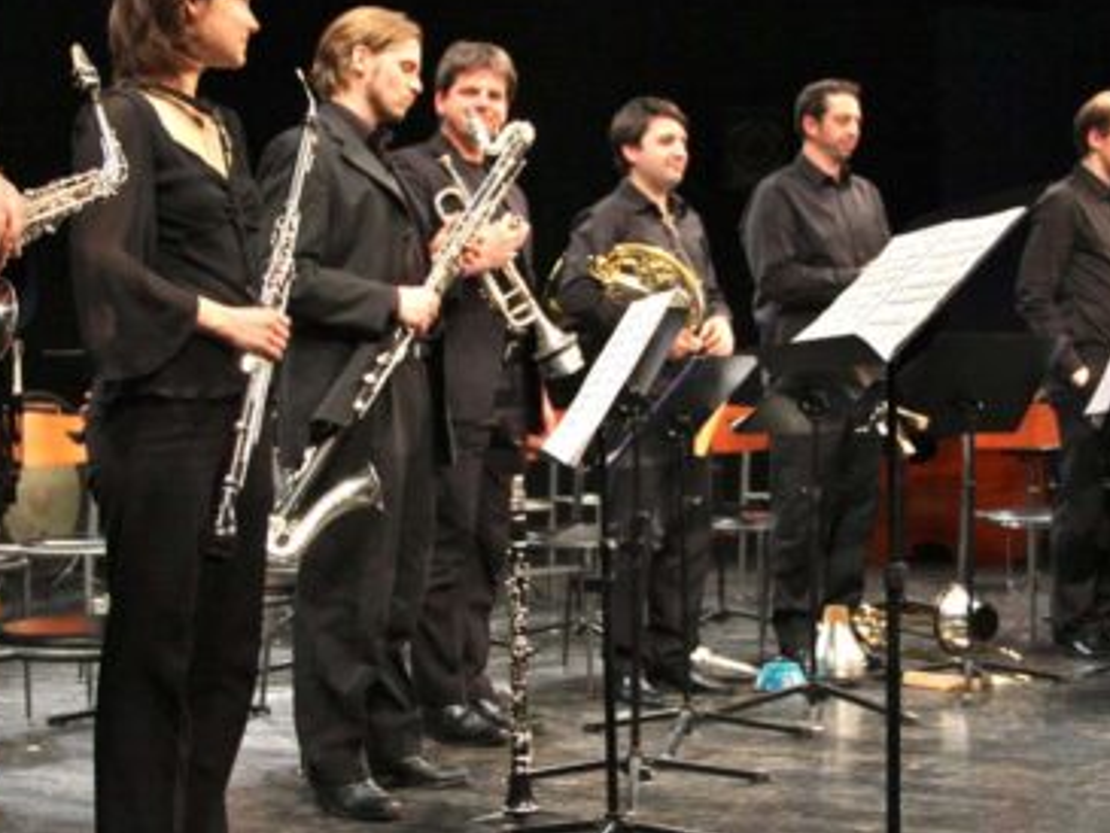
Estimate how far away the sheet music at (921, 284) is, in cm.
349.4
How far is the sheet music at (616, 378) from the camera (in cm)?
415.0
